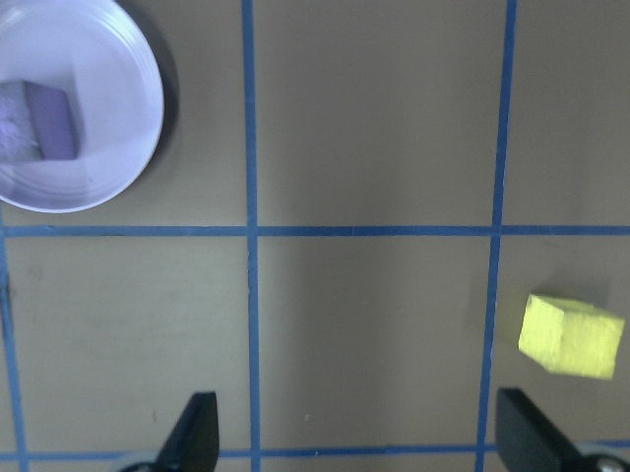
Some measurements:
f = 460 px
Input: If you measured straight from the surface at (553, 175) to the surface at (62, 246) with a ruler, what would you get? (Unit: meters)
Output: 0.480 meters
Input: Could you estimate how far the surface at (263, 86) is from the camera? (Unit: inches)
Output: 16.6 inches
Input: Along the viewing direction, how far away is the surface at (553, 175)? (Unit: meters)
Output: 0.445 meters
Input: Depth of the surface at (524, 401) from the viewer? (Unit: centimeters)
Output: 13.2 centimeters
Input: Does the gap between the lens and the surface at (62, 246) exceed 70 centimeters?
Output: No
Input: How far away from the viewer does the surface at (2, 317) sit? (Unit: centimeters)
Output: 44.3 centimeters
